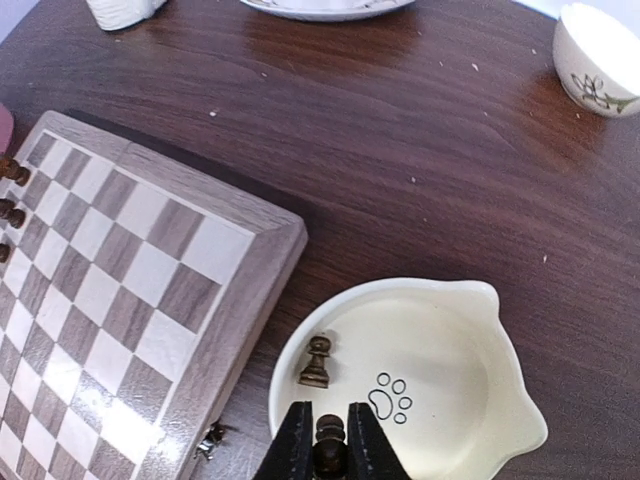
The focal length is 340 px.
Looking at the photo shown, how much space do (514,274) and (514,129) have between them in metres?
0.118

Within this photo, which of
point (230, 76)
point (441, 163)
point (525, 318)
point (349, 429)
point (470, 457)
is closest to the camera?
point (349, 429)

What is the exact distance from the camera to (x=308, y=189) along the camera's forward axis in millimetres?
219

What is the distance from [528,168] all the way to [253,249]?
0.203 metres

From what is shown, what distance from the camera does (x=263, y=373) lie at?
18.4cm

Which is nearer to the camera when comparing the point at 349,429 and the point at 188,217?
the point at 349,429

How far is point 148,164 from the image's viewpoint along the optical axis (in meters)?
0.202

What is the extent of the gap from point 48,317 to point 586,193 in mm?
405

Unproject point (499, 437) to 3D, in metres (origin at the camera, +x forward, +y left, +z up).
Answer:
(0.132, -0.086, -0.099)

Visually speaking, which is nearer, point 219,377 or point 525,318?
point 219,377

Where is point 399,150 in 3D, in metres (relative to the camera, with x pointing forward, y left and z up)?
(0.226, -0.051, 0.060)

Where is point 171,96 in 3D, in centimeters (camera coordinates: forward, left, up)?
(25.3, 13.2, 12.0)

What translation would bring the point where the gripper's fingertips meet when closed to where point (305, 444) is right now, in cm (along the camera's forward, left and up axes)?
(-2.0, 0.6, 0.4)

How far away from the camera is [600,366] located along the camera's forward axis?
6.72 inches

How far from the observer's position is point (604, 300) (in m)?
0.185

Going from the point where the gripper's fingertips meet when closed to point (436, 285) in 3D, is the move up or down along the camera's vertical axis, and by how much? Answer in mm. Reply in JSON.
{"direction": "up", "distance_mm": 31}

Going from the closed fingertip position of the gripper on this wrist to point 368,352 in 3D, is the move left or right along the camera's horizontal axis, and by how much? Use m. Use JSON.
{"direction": "right", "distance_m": 0.022}

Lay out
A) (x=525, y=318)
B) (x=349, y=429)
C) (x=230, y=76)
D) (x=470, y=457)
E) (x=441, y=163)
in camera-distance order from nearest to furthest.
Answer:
(x=349, y=429)
(x=470, y=457)
(x=525, y=318)
(x=441, y=163)
(x=230, y=76)

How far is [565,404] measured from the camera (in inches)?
6.51

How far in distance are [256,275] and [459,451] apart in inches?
5.81

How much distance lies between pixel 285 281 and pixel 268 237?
0.095ft

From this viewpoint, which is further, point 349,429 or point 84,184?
point 84,184

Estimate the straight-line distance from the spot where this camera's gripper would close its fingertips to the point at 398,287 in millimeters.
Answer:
82

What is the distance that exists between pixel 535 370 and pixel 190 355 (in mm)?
207

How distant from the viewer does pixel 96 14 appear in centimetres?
27.4

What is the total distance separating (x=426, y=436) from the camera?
0.158m

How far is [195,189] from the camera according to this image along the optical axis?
0.638 ft
